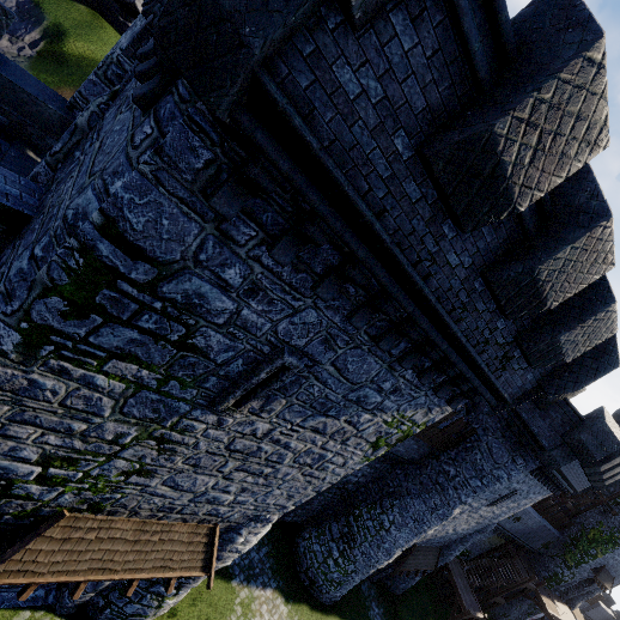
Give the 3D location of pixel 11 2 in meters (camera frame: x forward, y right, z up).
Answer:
(34.91, -24.66, 25.37)

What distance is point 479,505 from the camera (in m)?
19.5

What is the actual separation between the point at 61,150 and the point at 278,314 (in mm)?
4504

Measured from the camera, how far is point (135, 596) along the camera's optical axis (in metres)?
12.2

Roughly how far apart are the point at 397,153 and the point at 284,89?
1406mm

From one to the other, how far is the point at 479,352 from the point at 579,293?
7.19 feet

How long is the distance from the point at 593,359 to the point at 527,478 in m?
12.6

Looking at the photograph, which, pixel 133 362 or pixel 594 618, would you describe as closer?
pixel 133 362

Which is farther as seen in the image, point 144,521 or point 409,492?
point 409,492

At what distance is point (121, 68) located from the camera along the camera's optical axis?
887cm

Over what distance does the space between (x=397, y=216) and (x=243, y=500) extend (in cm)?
913

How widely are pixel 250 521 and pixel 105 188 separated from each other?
35.0 feet

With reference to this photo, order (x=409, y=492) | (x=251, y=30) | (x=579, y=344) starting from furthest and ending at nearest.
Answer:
(x=409, y=492) > (x=579, y=344) > (x=251, y=30)

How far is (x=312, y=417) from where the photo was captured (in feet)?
27.9

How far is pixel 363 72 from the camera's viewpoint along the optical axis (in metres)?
3.63

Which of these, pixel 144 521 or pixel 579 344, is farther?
pixel 144 521

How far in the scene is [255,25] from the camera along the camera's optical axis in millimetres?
3178

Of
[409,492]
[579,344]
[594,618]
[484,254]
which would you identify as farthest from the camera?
[594,618]

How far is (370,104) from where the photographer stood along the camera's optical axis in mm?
3841

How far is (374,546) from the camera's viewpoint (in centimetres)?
1925

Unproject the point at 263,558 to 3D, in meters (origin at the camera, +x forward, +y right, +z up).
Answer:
(19.07, -2.32, -12.72)

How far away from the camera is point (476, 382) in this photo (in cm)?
869

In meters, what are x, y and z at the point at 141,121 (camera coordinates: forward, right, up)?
(4.60, -1.89, 2.12)
